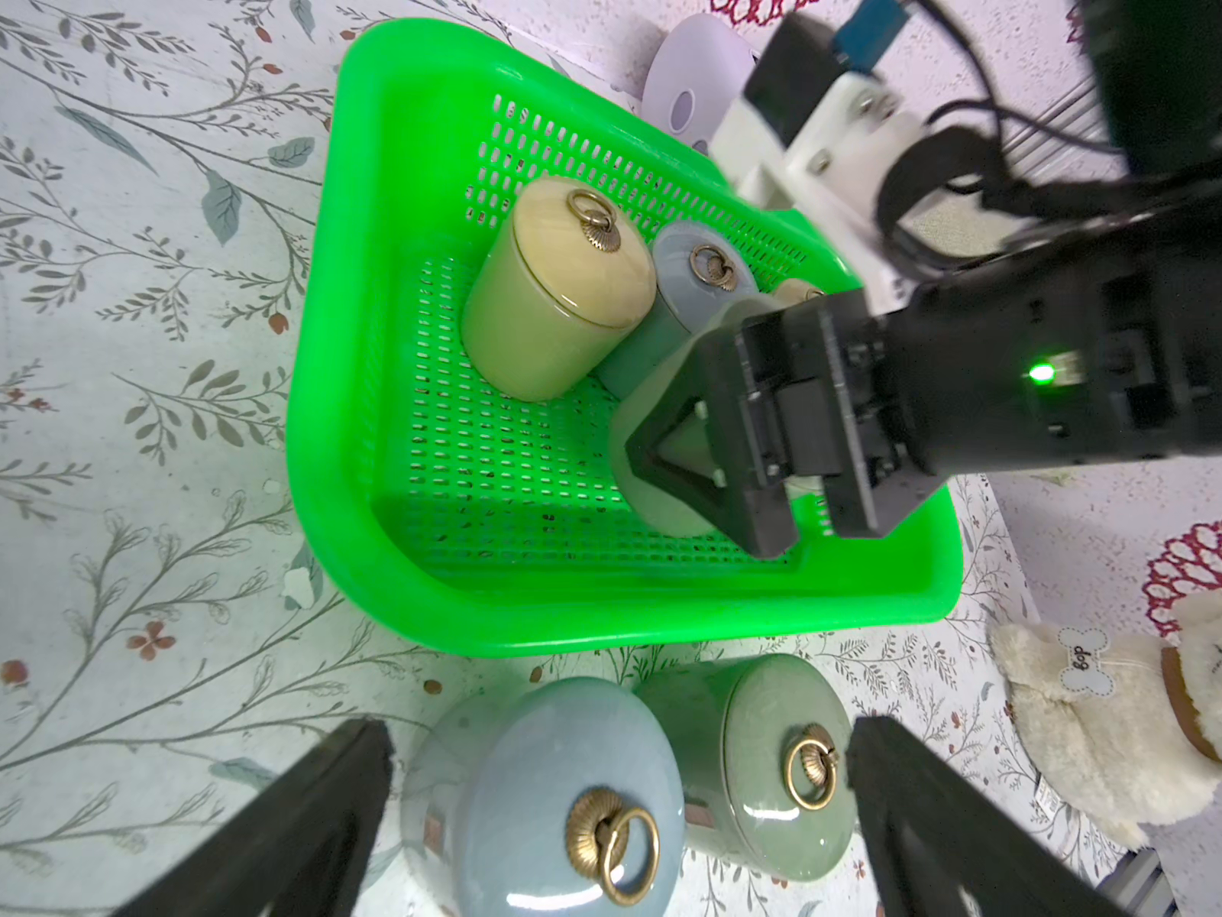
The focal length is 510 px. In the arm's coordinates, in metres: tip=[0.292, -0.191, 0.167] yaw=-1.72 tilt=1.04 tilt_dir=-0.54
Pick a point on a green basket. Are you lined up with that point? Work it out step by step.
Green basket: at (472, 526)
Spot straight below the gripper: (484, 735)
Offset right in the picture ≈ 0.007 m (measured in the arm's xy plane; from this camera angle, the point appears left of the landing spot)
Offset up in the picture ≈ 0.085 m
Picture right, in the arm's axes = (cos(yaw), sin(yaw)) = (cos(-1.72), sin(-1.72)) = (-0.149, -0.989)
Picture up, in the arm's axes = (-sin(yaw), cos(yaw)) = (0.989, -0.149)
Move = offset right · picture right + offset up · picture up = 0.007 · (-0.149, -0.989) + 0.085 · (0.989, -0.149) = (0.083, -0.020) m
Target = tip + move = (0.292, -0.191) + (0.083, -0.020) = (0.375, -0.211) m
Distance to move = √(0.083² + (-0.020)²) = 0.085 m
Lined up (within 0.02 m)? 0.085 ≥ 0.02, so no
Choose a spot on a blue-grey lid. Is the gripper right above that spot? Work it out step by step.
Blue-grey lid: at (579, 740)
Spot straight below the gripper: (484, 735)
Offset right in the picture ≈ 0.028 m
Offset up in the picture ≈ -0.002 m
Picture right, in the arm's axes = (cos(yaw), sin(yaw)) = (cos(-1.72), sin(-1.72)) = (-0.149, -0.989)
Picture up, in the arm's axes = (-sin(yaw), cos(yaw)) = (0.989, -0.149)
Move = offset right · picture right + offset up · picture up = 0.028 · (-0.149, -0.989) + (-0.002) · (0.989, -0.149) = (-0.006, -0.027) m
Target = tip + move = (0.292, -0.191) + (-0.006, -0.027) = (0.286, -0.218) m
Distance to move = √((-0.006)² + (-0.027)²) = 0.028 m
Lined up (within 0.02 m)? 0.028 ≥ 0.02, so no
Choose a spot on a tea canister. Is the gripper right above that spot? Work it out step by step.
Tea canister: at (564, 288)
Spot straight below the gripper: (484, 735)
Offset right in the picture ≈ 0.011 m
Offset up in the picture ≈ 0.164 m
Picture right, in the arm's axes = (cos(yaw), sin(yaw)) = (cos(-1.72), sin(-1.72)) = (-0.149, -0.989)
Picture up, in the arm's axes = (-sin(yaw), cos(yaw)) = (0.989, -0.149)
Move = offset right · picture right + offset up · picture up = 0.011 · (-0.149, -0.989) + 0.164 · (0.989, -0.149) = (0.161, -0.035) m
Target = tip + move = (0.292, -0.191) + (0.161, -0.035) = (0.453, -0.226) m
Distance to move = √(0.161² + (-0.035)²) = 0.165 m
Lined up (within 0.02 m)? 0.165 ≥ 0.02, so no
